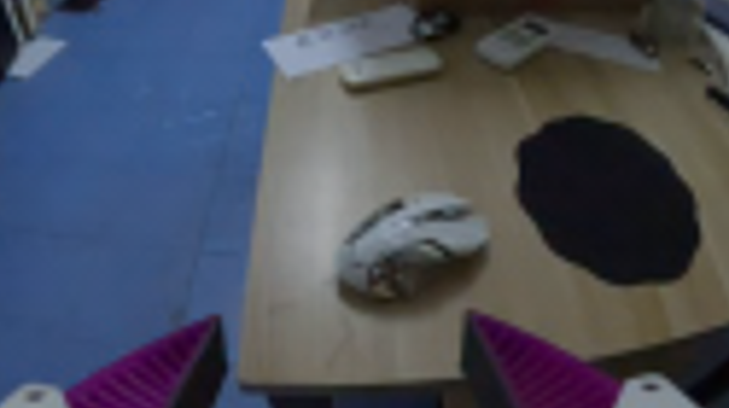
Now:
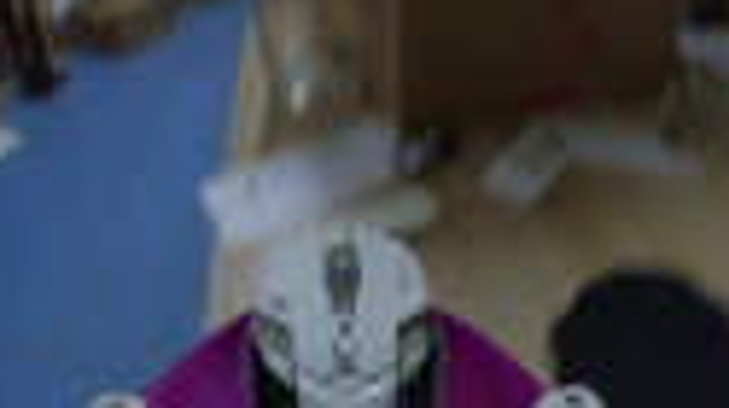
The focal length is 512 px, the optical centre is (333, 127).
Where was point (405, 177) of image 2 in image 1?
[418, 40]
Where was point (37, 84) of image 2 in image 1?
out of view
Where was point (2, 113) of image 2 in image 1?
[46, 24]
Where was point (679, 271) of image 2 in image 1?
[627, 127]
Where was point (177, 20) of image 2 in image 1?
out of view
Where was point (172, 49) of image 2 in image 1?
out of view
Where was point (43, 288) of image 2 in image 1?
[87, 174]
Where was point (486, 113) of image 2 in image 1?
[486, 5]
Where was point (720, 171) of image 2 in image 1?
[678, 72]
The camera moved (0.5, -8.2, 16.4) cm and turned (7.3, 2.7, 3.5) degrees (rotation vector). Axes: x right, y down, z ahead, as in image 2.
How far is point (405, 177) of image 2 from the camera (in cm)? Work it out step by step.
Match in image 1: (418, 40)
Lens distortion: small
Corrected for the turn = (418, 40) rotated by (-7.3, -2.7, -3.5) degrees = (389, 102)
Disparity in y = 102 − 177 = -75 px
Pixels from centre = 102 − 127 = -25 px
Depth = (focal length × move down − pixels from centre × move ahead) / disparity = (512 × (-8.2) − (-25) × 16.4) / (-75) = (-4198.4 − (-410)) / (-75) = -3788.4 / (-75) = 50.5 cm
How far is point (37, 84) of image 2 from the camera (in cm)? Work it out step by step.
Match in image 1: out of view, so can't triangulate
Depth by eye ≈ 221.1 cm
